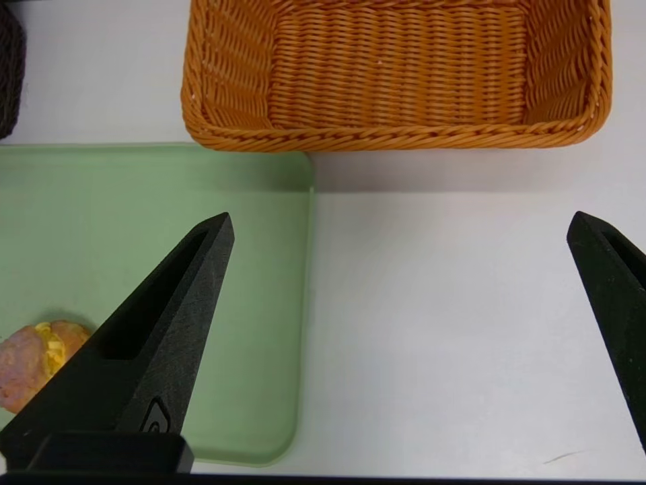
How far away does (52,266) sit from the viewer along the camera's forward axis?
0.428m

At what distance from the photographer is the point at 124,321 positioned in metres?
0.084

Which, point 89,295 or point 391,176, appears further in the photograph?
point 89,295

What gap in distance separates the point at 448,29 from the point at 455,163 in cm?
12.2

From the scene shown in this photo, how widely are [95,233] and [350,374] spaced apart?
10.62 inches

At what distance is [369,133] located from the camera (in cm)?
29.2

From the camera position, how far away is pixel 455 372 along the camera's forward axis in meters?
0.338

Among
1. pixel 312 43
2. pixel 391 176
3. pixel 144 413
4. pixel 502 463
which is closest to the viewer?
pixel 144 413

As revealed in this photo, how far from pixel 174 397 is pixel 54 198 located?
0.429 m

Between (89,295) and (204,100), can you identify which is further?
(89,295)

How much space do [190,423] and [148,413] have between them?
0.336m

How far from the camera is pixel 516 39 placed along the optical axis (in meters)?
0.363

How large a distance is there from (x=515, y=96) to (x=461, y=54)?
62mm

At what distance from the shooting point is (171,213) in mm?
413

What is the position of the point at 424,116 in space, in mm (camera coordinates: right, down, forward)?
(88, -108, 370)

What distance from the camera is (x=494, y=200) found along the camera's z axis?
14.02 inches

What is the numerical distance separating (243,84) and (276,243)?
5.41 inches

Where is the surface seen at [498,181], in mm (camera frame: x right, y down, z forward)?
(149, -52, 358)

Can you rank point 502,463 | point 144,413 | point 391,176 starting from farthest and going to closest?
point 391,176, point 502,463, point 144,413

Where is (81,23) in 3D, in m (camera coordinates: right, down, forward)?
(-0.250, -0.227, 0.476)

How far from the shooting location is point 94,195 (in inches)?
17.03

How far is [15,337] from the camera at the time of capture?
36.5 cm

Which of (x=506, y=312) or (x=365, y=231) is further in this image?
(x=365, y=231)
